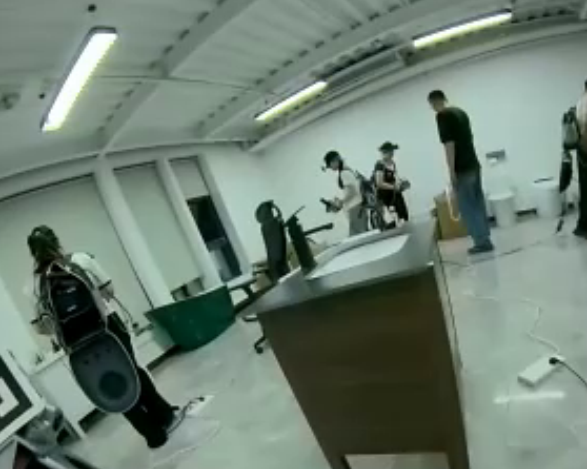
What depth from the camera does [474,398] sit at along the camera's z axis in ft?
3.434

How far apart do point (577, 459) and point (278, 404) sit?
146.6cm

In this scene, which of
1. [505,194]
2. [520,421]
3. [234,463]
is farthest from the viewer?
[505,194]

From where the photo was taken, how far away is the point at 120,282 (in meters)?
3.551

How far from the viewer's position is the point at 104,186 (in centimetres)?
367.6

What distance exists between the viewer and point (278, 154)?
5.528 m

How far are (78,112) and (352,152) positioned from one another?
348.4 cm

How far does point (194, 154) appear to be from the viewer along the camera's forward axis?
4.810 metres

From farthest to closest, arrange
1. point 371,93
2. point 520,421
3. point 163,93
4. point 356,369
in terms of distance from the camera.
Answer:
point 371,93 → point 163,93 → point 520,421 → point 356,369

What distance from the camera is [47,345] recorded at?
2591mm

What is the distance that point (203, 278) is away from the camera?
454.5 centimetres

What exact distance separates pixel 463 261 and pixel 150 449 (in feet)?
10.160

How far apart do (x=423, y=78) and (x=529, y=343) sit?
4.124m

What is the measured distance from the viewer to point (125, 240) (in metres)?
3.738

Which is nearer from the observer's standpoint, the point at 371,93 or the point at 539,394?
the point at 539,394

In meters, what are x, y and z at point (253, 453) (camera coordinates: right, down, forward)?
(-0.219, 0.997, 1.247)

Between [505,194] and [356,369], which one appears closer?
[356,369]

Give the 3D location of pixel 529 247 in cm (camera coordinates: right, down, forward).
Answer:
(226.5, -3.4, 270.2)

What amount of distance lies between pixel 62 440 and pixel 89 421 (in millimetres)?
342

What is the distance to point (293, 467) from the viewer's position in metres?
1.052

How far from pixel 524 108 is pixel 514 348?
3923 millimetres

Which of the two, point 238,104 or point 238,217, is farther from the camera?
point 238,217

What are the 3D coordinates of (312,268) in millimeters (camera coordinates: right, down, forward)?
(62, 109, 1071)
